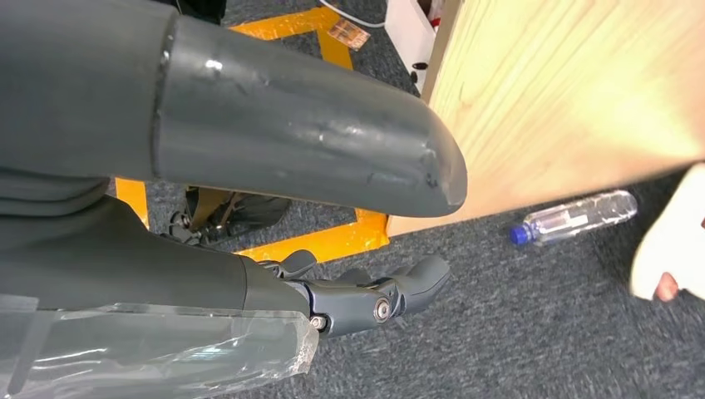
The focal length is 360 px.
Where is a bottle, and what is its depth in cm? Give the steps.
Pixel: (573, 219)
Edge pixels: (509, 236), (636, 200)
Size in the image = √((636 - 509)² + (236 - 200)²) = 132 px
Real size ≈ 22.7 cm
Depth = focal length × real size / size in the image = 360 × 22.7 / 132 = 61.9 cm
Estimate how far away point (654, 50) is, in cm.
21.0
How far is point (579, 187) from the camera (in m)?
0.580
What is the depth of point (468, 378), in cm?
58.1
